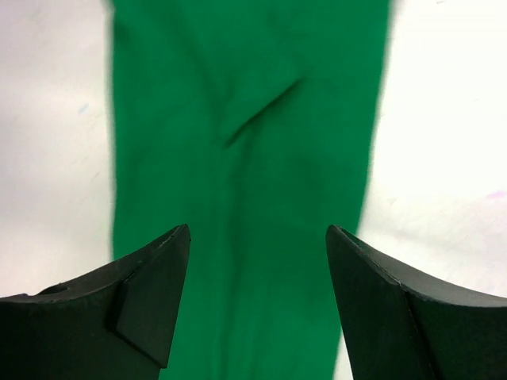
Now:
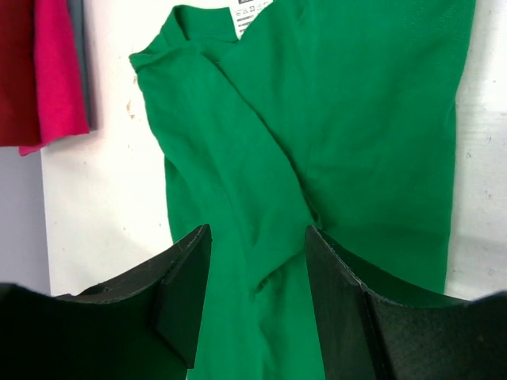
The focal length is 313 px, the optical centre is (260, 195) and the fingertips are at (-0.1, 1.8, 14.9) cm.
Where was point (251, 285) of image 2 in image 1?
[221, 138]
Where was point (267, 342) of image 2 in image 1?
[232, 194]
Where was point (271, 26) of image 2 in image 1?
out of view
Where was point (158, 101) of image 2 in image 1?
out of view
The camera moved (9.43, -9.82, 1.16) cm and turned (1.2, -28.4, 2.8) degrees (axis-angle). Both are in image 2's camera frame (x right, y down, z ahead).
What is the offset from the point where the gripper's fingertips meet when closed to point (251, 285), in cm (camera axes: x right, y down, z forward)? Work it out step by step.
Same point in image 1: (221, 138)
Lens distortion: small
With the camera's turn undone = (221, 138) rotated by (-1.2, 28.4, -2.8) degrees = (379, 140)
Shift in y = 140 - 285 = -145 px
Pixels from centre = 140 - 195 = -55 px
Depth = (focal length * move down - pixels from centre * move ahead) / shift = (313 * (-9.82) - (-55) * 1.16) / (-145) = (-3073.66 - (-63.8)) / (-145) = -3009.86 / (-145) = 20.8 cm
Right of the camera = (x - centre x) * depth / focal length = (251 - 260) * 20.8 / 313 = -0.6 cm
Down from the camera = (y - centre y) * depth / focal length = (285 - 195) * 20.8 / 313 = 6.0 cm
From the fingertips = (right, down, depth) - fingertips = (-0.6, 6.0, 20.8) - (-0.1, 1.8, 14.9) = (-0.5, 4.2, 5.9) cm
Between the fingers? no
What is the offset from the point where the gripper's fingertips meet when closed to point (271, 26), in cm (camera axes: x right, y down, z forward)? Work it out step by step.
Same point in image 1: out of view, so can't triangulate
Estimated depth ≈ 19.6 cm
Right of the camera = (x - centre x) * depth / focal length = (271 - 260) * 19.6 / 313 = 0.7 cm
Down from the camera = (y - centre y) * depth / focal length = (26 - 195) * 19.6 / 313 = -10.6 cm
From the fingertips = (right, down, depth) - fingertips = (0.7, -10.6, 19.6) - (-0.1, 1.8, 14.9) = (0.8, -12.4, 4.7) cm
Between the fingers? no
